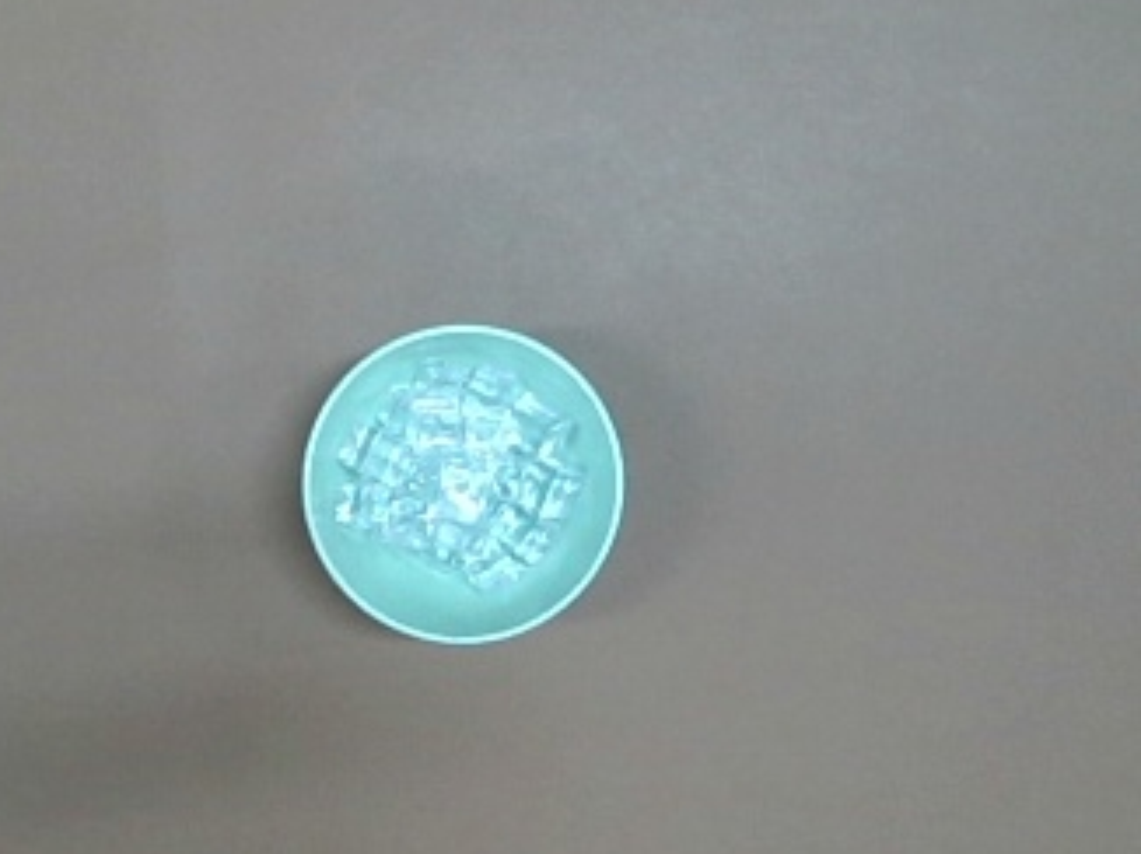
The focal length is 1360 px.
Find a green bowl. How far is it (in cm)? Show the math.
Pixel: (404, 593)
Opposite edges: (302, 484), (621, 484)
Size in pixels = 621 - 302 = 319 px
Physical size ~ 13.5 cm
Depth = focal length * physical size / size in pixels = 1360 * 13.5 / 319 = 57.6 cm
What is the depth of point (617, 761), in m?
0.64
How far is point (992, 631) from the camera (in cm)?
63.6
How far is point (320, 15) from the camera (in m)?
0.59
